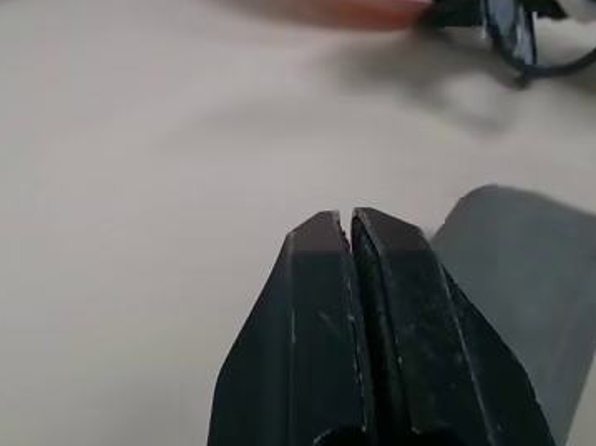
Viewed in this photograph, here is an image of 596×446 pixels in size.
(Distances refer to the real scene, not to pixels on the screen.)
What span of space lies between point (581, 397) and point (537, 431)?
15.2cm

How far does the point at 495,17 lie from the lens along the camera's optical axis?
311 mm

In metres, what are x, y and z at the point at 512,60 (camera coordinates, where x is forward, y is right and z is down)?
(0.317, 0.105, -0.080)

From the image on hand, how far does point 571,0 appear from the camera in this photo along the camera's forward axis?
1.045 ft

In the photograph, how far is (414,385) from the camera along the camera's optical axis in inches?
2.44

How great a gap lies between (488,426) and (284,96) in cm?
29.0

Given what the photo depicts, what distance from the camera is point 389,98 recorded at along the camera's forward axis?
0.334 m

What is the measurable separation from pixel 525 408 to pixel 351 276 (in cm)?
2.3

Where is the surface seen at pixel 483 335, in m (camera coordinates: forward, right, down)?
(0.071, 0.020, 0.012)

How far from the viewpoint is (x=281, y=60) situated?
0.369m

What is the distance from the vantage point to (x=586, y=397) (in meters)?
0.197

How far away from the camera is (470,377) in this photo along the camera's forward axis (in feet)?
0.210

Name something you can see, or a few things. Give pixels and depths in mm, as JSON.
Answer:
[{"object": "case", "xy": [533, 272], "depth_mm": 197}]

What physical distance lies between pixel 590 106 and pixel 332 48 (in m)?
0.144

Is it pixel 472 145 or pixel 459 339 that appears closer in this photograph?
pixel 459 339

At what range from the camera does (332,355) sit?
0.213ft
